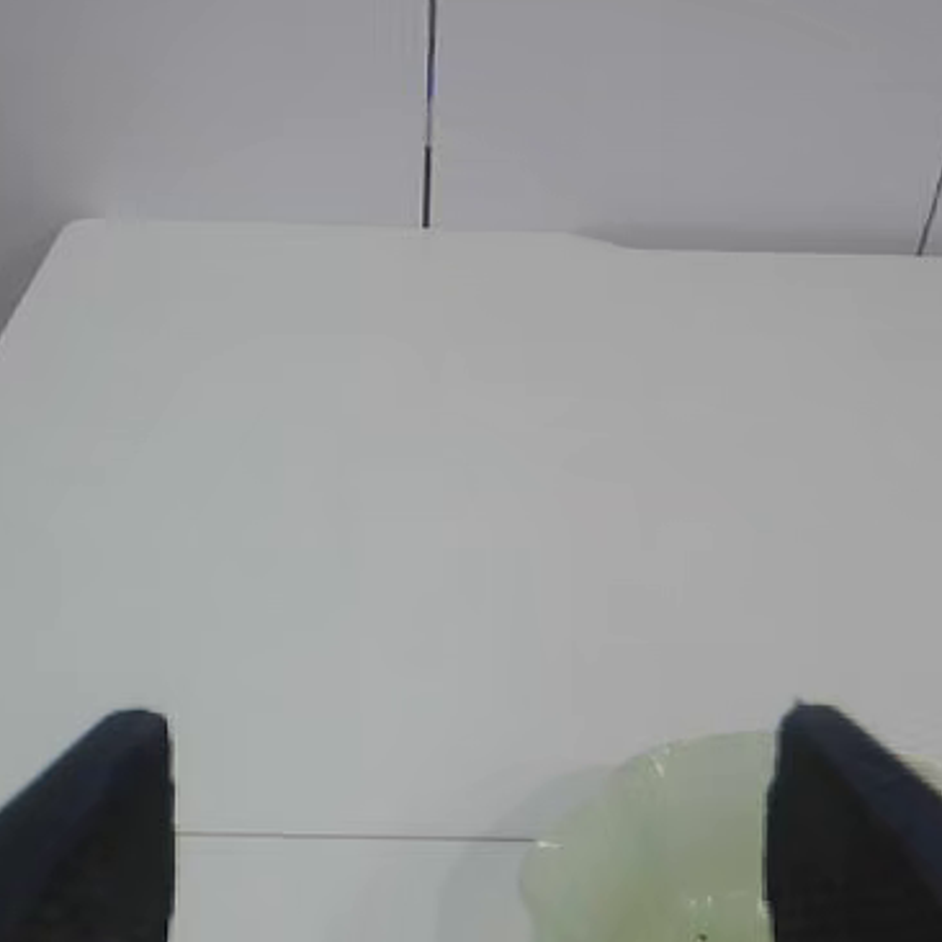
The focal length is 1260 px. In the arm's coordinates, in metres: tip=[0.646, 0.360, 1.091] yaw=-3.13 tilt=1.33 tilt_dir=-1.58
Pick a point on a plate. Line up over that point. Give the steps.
Plate: at (655, 868)
Spot straight below the gripper: below the image
Gap right in the image ≈ 0.096 m
Gap up in the image ≈ 0.226 m
Image right, in the arm's axes = (cos(yaw), sin(yaw)) = (cos(-3.13), sin(-3.13)) = (-1.000, -0.012)
Image up, in the arm's axes = (-sin(yaw), cos(yaw)) = (0.012, -1.000)
Move = gap right × image right + gap up × image up = 0.096 × (-1.000, -0.012) + 0.226 × (0.012, -1.000) = (-0.093, -0.227) m
Target = tip + move = (0.646, 0.360) + (-0.093, -0.227) = (0.553, 0.133) m
Distance to move = √((-0.093)² + (-0.227)²) = 0.245 m
Lined up already (within 0.02 m)? 0.245 ≥ 0.02, so no
